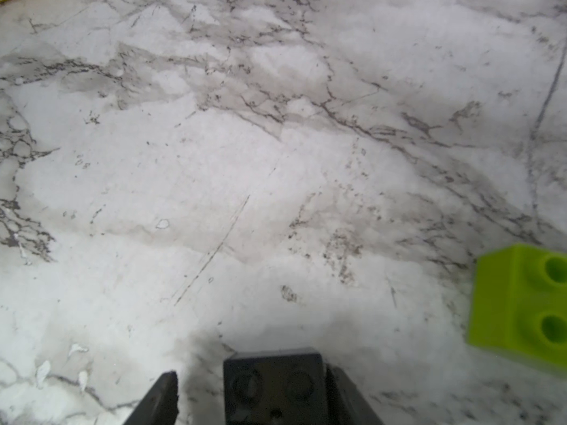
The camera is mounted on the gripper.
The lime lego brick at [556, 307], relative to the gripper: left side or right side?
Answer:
Right
